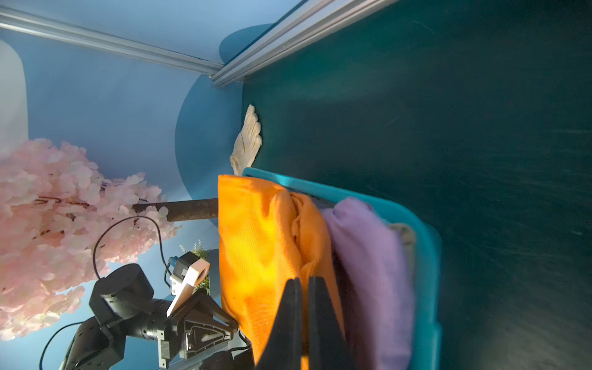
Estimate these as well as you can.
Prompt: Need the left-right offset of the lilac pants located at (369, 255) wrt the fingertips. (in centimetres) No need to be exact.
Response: 4 centimetres right

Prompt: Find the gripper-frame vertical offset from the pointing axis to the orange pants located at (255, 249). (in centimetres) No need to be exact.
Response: 12 centimetres down

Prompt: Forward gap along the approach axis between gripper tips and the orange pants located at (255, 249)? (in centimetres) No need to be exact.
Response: 15 centimetres

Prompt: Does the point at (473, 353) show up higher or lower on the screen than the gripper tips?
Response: Lower

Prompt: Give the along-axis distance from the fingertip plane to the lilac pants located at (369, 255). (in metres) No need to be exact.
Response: 0.03 metres

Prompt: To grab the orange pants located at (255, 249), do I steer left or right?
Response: Left

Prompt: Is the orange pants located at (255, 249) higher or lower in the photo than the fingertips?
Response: Higher

